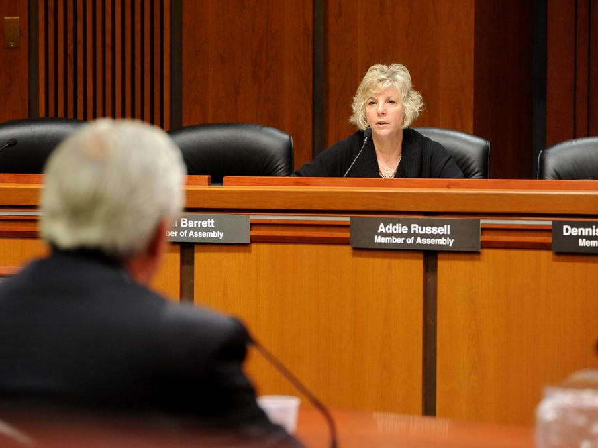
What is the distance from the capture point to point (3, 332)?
2306 mm

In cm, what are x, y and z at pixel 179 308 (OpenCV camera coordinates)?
(-14, 10, 230)

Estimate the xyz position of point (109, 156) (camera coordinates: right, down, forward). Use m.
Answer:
(-0.23, -0.08, 2.36)

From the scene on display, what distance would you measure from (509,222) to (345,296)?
50cm

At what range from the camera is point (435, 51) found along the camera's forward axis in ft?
37.1

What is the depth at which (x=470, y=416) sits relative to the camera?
5243 millimetres

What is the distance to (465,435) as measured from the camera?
276 cm

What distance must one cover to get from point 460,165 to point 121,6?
17.1 feet

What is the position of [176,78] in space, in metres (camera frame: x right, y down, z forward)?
(-0.77, -0.91, 12.22)

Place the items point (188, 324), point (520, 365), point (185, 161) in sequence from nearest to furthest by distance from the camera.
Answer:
point (188, 324) → point (520, 365) → point (185, 161)

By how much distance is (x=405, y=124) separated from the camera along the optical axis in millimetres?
8183

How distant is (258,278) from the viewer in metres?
5.55

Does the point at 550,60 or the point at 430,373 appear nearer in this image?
the point at 430,373

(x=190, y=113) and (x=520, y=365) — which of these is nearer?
(x=520, y=365)

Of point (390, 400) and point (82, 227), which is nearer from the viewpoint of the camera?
point (82, 227)

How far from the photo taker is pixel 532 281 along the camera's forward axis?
519 cm

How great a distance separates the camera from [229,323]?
90.0 inches

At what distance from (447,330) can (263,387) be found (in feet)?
1.93

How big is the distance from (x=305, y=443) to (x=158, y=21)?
9785mm

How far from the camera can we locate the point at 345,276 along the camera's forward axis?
214 inches

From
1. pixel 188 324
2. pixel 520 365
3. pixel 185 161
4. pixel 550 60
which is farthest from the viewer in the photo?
pixel 550 60

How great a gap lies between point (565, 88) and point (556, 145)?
178 inches

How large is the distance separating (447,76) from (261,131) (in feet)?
12.6
